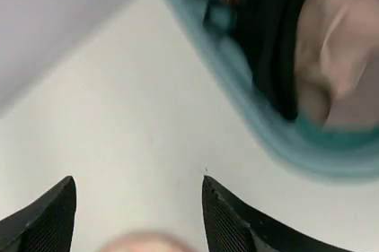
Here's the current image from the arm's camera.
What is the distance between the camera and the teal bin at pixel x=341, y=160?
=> 305 millimetres
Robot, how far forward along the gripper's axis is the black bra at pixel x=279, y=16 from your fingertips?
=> 205 millimetres
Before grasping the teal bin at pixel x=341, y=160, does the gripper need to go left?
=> nope
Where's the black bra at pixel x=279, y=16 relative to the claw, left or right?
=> right
